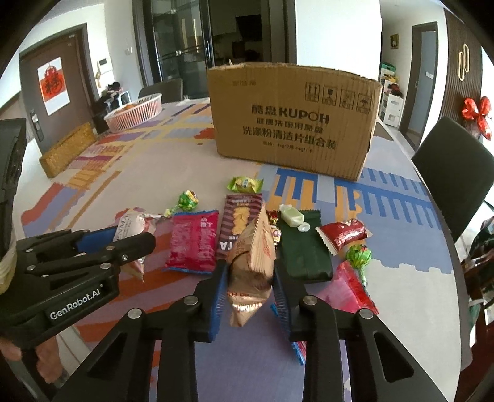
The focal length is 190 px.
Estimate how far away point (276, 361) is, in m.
0.11
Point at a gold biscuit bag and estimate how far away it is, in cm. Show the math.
Location: (253, 254)
Edge pixels: (230, 266), (273, 265)
Span in pixels = √((273 - 230)² + (266 - 265)²) = 43 px
True span ≈ 2.6 cm
Distance from the camera = focal length · true span / span in pixels = 190 · 2.6 / 43 = 11.5 cm
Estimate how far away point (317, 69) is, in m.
0.16
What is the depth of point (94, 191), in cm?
28.5
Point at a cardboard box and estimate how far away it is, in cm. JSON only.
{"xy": [311, 119], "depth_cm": 20.9}
